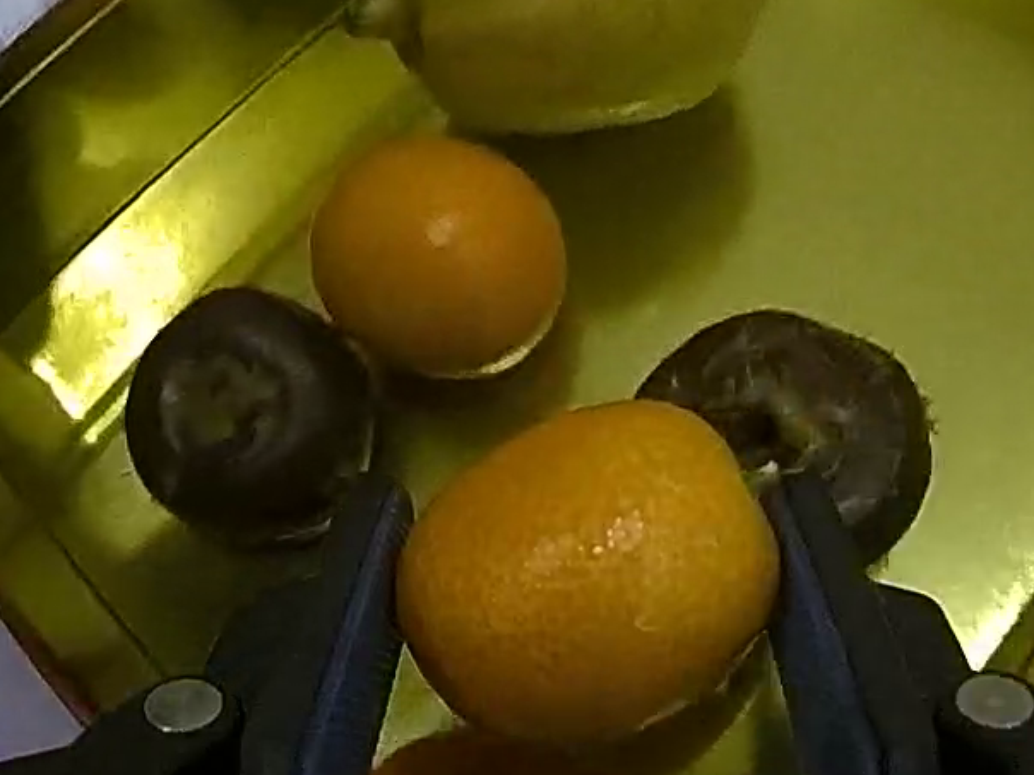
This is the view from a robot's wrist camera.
Distance, the orange at pixel (584, 582) to the gold metal tray at pixel (1031, 127) (mm)?
Answer:
132 millimetres
From this vantage point, how far off is the orange at pixel (584, 582) (mm)?
Answer:
94 millimetres
Let me know whether the orange at pixel (584, 582) exceeds 91 millimetres in width.
Answer:
No
